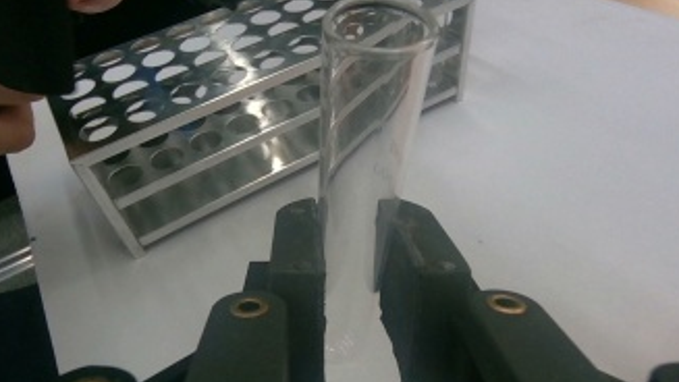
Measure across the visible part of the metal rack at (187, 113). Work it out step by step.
Real size ≈ 11.3 cm
Edges: (177, 25), (264, 185)
Size in pixels = √((264 - 177)² + (185 - 25)²) = 182 px
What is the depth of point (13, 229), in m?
1.259
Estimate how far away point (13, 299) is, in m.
0.320
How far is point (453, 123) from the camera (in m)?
0.302
